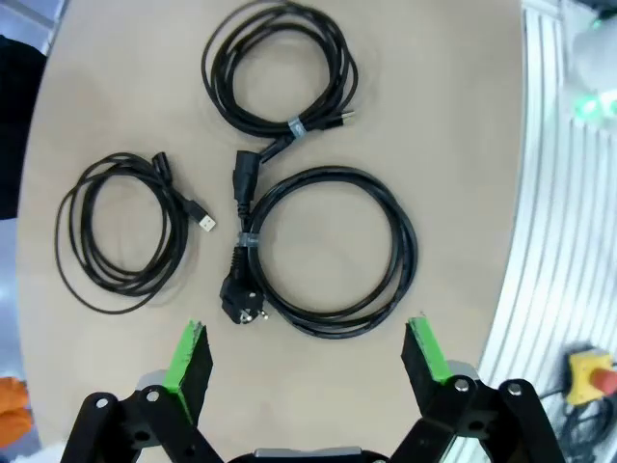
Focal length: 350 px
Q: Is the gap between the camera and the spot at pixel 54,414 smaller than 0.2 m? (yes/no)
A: No
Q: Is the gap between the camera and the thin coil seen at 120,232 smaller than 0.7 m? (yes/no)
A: Yes
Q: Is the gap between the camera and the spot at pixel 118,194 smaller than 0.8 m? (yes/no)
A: Yes
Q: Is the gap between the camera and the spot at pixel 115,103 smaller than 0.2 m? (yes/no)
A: No
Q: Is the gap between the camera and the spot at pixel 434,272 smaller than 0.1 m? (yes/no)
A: No
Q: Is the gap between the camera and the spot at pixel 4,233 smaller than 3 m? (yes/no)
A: Yes
